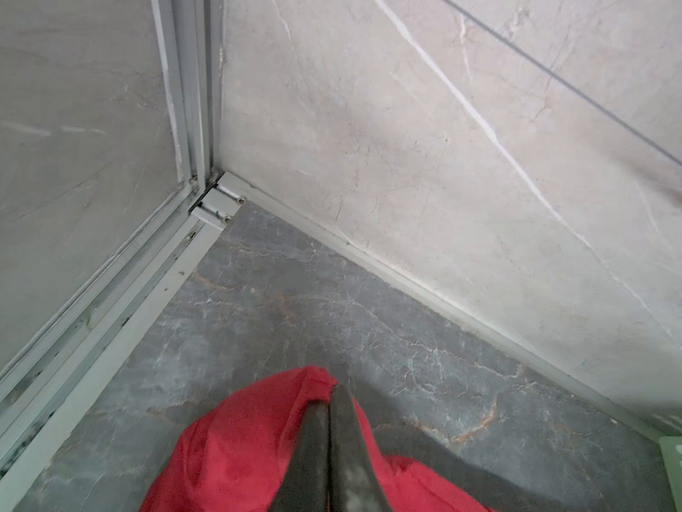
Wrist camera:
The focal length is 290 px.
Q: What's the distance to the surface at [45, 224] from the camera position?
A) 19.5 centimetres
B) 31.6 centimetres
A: A) 19.5 centimetres
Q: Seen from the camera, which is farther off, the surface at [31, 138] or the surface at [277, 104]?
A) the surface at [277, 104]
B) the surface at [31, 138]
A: A) the surface at [277, 104]
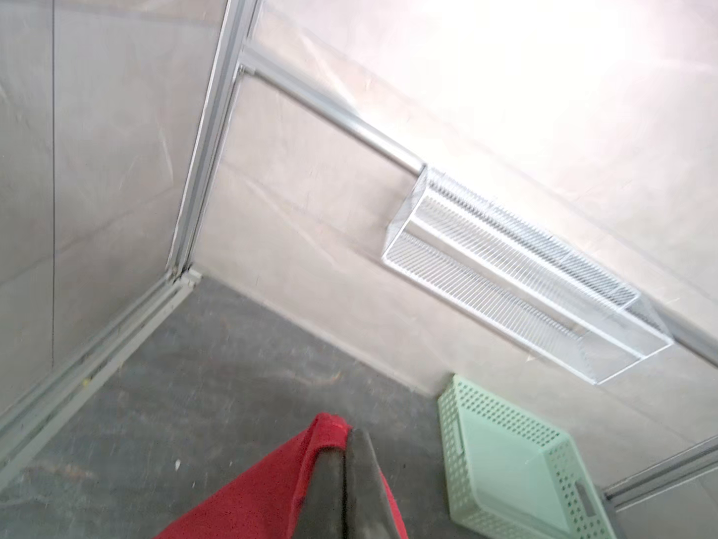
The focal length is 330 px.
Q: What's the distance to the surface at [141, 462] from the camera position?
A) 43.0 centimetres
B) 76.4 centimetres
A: A) 43.0 centimetres
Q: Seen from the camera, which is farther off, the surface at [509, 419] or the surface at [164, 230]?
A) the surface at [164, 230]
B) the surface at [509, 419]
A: B) the surface at [509, 419]
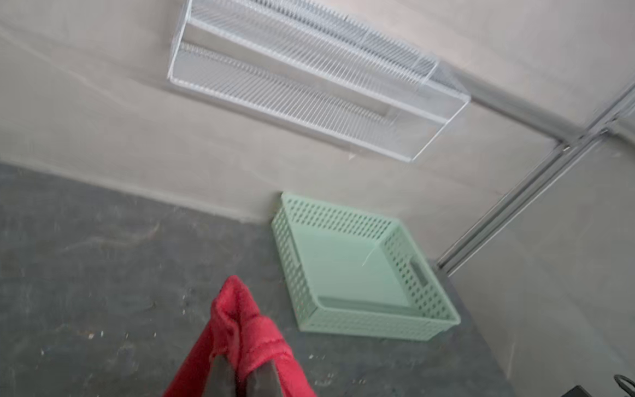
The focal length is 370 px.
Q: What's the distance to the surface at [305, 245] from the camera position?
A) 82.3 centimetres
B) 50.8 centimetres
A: A) 82.3 centimetres
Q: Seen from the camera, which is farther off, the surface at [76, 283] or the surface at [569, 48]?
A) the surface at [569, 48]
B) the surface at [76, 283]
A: A) the surface at [569, 48]
